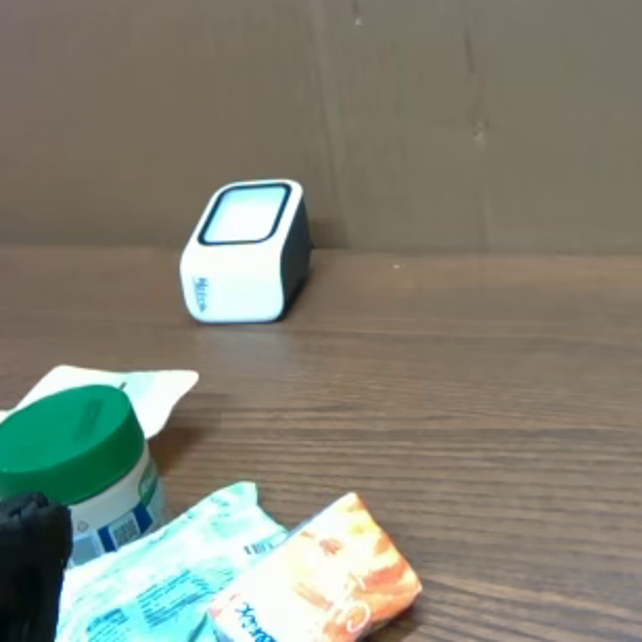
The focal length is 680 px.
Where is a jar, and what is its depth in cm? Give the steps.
Position in the image: (67, 448)
Opposite edges: (43, 400), (106, 551)
Span in pixels = √((106 - 43)² + (551 - 400)²) = 164 px
Real span ≈ 7.9 cm
Distance from the camera = focal length × real span / span in pixels = 680 × 7.9 / 164 = 32.8 cm
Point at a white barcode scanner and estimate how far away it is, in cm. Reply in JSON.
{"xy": [247, 249], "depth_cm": 56.2}
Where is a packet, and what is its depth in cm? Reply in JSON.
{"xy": [331, 586], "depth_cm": 27.4}
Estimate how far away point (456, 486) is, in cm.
36.8
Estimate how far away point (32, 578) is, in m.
0.084
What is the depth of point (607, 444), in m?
0.384
